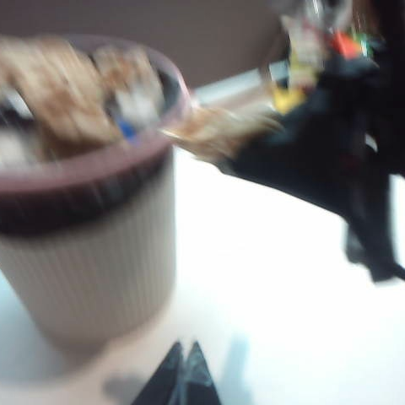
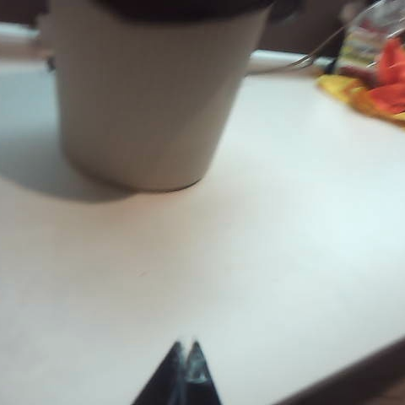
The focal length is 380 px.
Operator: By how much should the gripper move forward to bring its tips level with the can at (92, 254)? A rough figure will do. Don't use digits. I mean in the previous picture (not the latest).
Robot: two hundred ten millimetres
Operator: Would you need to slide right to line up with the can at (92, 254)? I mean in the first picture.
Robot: no
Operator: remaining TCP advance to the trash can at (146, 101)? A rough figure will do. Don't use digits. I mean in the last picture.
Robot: two hundred ninety-three millimetres
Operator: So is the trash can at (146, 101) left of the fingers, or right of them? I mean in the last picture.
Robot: left
